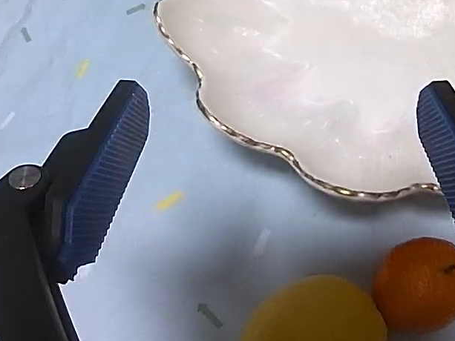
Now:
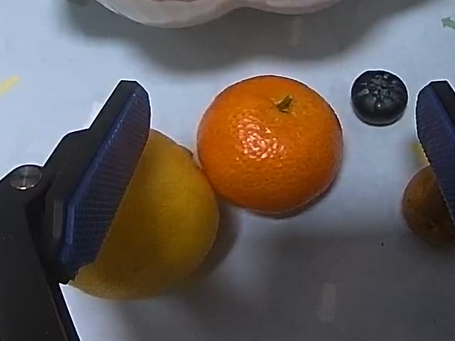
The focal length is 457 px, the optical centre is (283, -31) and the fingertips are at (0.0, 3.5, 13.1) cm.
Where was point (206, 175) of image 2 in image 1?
[381, 312]
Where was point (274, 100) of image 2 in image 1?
[443, 265]
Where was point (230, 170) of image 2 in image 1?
[403, 313]
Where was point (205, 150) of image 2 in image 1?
[384, 296]
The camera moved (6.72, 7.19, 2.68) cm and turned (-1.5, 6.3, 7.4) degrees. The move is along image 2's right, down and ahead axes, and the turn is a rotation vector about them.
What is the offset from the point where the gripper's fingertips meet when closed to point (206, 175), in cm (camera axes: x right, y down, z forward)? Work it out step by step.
Same point in image 1: (381, 312)
Lens distortion: too large to triangulate
Estimated depth ≈ 13.2 cm
Right of the camera ≈ -2.4 cm
Down from the camera ≈ 6.5 cm
From the fingertips = (right, down, depth) - fingertips = (-2.4, 6.5, 13.2) - (0.0, 3.5, 13.1) = (-2.4, 3.0, 0.1) cm
Between the fingers? no
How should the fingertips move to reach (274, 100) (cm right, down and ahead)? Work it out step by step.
Same point in image 1: (443, 265)
Lens distortion: too large to triangulate
Estimated depth ≈ 13.8 cm
Right of the camera = (x - centre x) × depth / focal length = (274 - 283) × 13.8 / 457 = -0.3 cm
Down from the camera = (y - centre y) × depth / focal length = (100 - (-31)) × 13.8 / 457 = 4.0 cm
From the fingertips = (right, down, depth) - fingertips = (-0.3, 4.0, 13.8) - (0.0, 3.5, 13.1) = (-0.3, 0.5, 0.7) cm
Between the fingers? maybe
